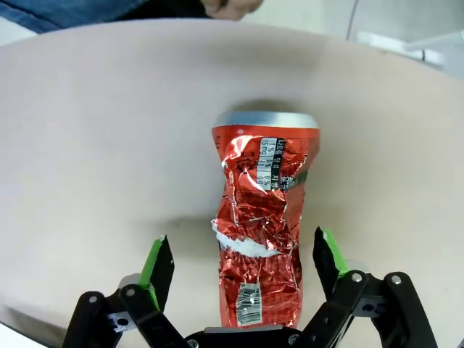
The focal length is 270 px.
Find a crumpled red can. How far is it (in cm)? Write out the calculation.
Position in the image: (261, 239)
Edges: (213, 219), (301, 219)
Span in pixels = 301 - 213 = 88 px
Actual span ≈ 4.2 cm
Depth = focal length × actual span / span in pixels = 270 × 4.2 / 88 = 12.9 cm
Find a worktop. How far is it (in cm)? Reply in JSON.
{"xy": [88, 130], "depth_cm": 15.3}
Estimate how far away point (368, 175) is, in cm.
15.4
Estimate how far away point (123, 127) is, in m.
0.152
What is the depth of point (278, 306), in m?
0.129
